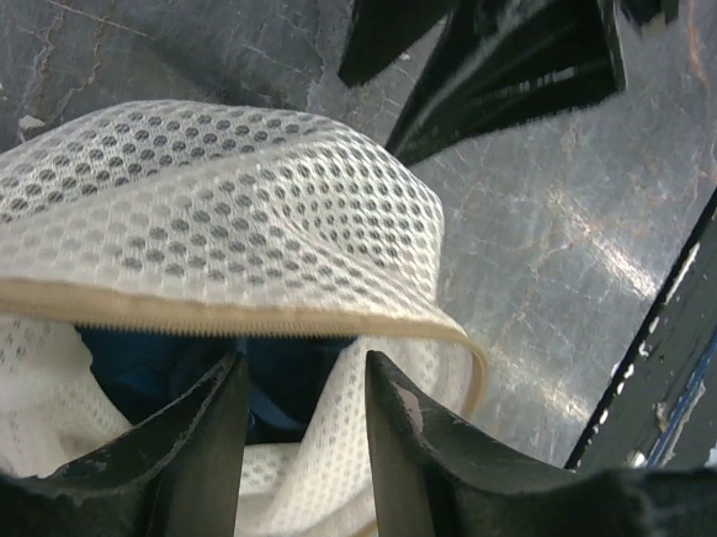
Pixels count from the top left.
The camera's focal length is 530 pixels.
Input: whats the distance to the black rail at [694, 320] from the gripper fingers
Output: Around 13 inches.
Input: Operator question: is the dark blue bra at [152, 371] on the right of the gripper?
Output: Nope.
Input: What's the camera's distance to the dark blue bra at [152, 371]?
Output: Around 7 inches.
